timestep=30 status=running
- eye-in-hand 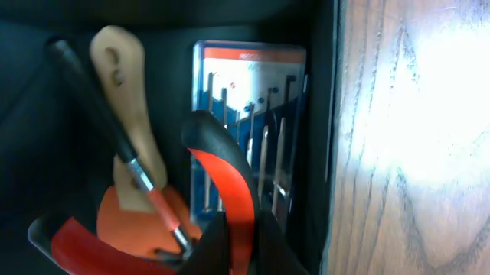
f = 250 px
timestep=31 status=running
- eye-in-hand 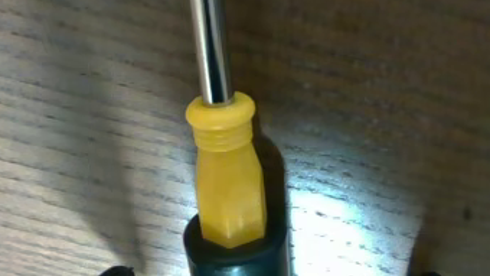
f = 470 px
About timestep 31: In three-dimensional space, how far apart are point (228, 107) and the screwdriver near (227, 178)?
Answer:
roughly 0.4in
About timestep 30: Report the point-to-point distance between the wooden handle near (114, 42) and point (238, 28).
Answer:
roughly 3.0in
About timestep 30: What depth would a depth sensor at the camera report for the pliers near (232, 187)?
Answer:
roughly 3.1in
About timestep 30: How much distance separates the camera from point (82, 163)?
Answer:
roughly 7.6in
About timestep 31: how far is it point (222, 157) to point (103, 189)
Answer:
roughly 1.3in
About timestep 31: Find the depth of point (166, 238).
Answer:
roughly 3.9in
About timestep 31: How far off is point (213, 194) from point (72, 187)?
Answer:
roughly 1.4in
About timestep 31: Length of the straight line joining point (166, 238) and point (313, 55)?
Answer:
roughly 2.0in
